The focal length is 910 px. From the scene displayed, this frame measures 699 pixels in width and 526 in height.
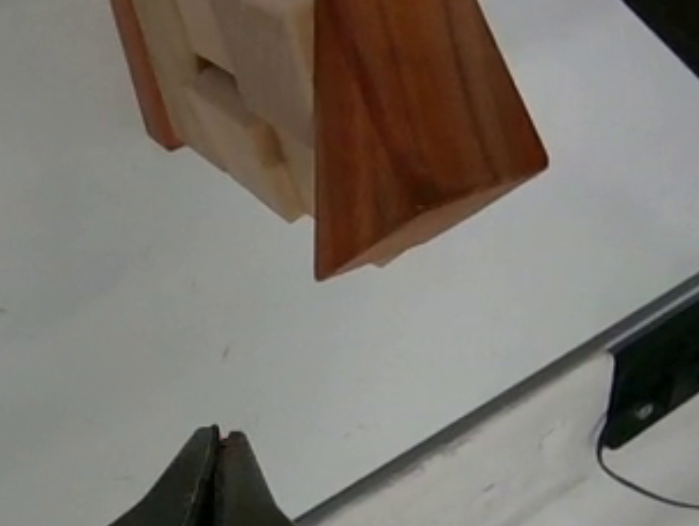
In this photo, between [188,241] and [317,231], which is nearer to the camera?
[317,231]

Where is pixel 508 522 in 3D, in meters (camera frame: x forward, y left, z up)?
(0.511, -0.089, -0.147)

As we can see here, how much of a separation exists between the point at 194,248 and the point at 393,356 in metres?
0.121

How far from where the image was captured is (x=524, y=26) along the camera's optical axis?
34.0cm

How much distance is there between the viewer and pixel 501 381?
44.5 cm

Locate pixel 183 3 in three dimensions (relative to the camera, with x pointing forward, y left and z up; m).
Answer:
(0.199, 0.036, 0.056)

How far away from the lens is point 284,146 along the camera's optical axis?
0.640ft

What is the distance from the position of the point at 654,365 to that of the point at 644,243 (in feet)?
0.277

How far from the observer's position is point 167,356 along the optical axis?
1.009ft

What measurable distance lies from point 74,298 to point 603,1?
0.227 metres

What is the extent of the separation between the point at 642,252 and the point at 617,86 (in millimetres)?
107

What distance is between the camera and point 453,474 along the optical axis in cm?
44.7

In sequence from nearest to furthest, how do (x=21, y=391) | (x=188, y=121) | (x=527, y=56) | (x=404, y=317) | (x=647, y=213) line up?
(x=188, y=121) → (x=21, y=391) → (x=527, y=56) → (x=404, y=317) → (x=647, y=213)

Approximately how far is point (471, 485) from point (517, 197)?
16.1 centimetres

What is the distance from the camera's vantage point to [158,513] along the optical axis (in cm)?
9.9

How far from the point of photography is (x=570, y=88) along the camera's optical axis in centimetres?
37.2

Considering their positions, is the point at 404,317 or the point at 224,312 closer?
the point at 224,312

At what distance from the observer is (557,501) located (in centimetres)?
54.2

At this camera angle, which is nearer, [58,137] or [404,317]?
[58,137]

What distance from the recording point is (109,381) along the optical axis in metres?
0.297

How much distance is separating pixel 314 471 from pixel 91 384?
0.424ft

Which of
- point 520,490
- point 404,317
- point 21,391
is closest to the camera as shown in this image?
point 21,391

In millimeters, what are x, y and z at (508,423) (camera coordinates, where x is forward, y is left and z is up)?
(456, -79, -80)
